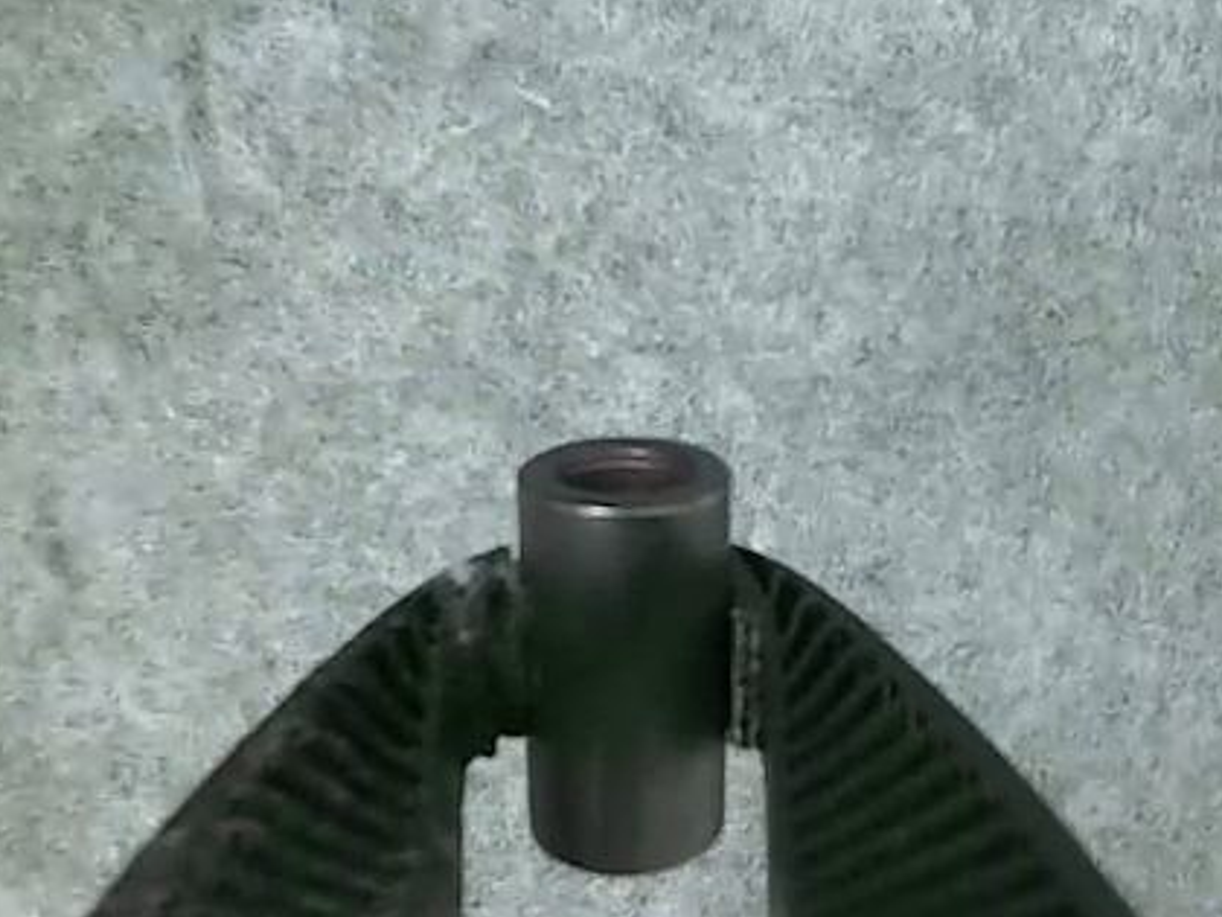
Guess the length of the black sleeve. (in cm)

Around 4.3 centimetres.

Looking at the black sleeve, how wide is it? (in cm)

Around 2.0 centimetres.

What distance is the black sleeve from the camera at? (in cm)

Around 12.4 centimetres.

